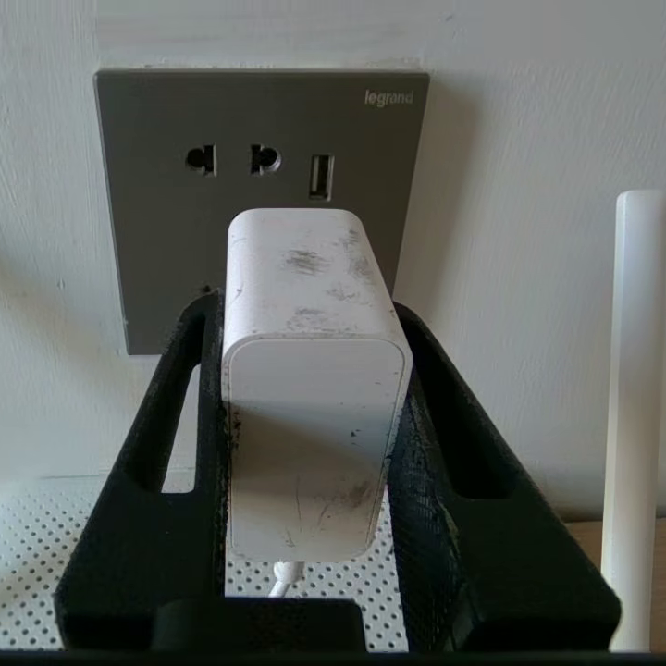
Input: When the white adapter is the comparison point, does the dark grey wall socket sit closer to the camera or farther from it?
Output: farther
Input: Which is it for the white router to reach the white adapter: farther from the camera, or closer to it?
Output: closer
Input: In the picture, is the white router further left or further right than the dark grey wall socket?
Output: left
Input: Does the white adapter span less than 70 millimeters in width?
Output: yes
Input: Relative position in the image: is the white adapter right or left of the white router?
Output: right
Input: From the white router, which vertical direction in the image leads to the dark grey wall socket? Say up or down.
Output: up
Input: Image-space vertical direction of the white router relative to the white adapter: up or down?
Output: down
